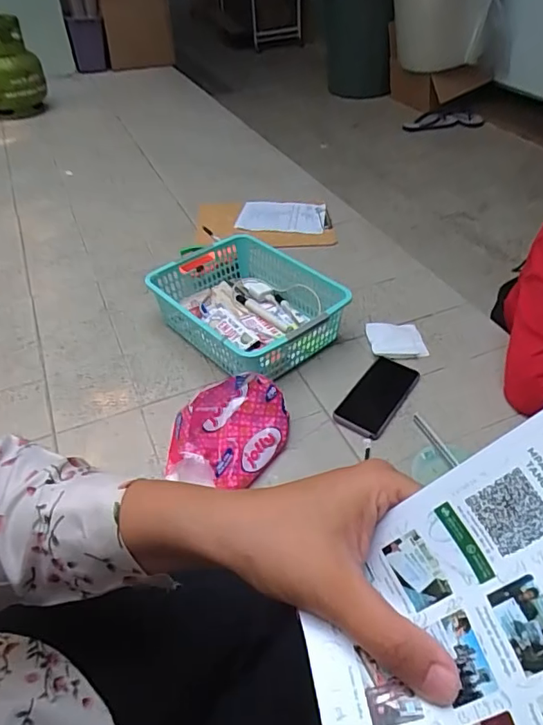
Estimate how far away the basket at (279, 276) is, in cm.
88.7
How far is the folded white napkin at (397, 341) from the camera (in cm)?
89.7
